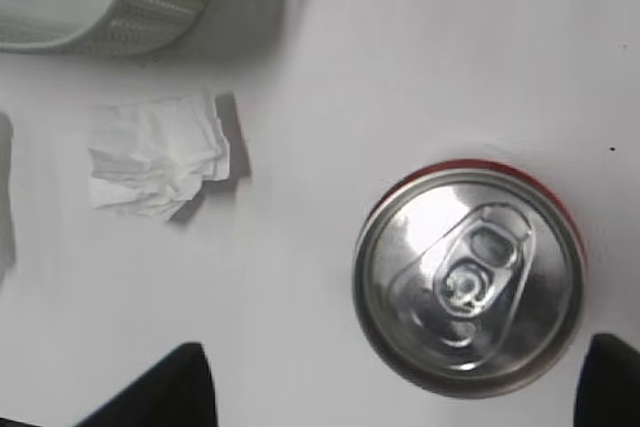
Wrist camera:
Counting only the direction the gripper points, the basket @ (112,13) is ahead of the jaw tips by 12.8 centimeters.
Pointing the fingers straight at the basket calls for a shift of 9.1 centimeters left and 5.9 centimeters up.
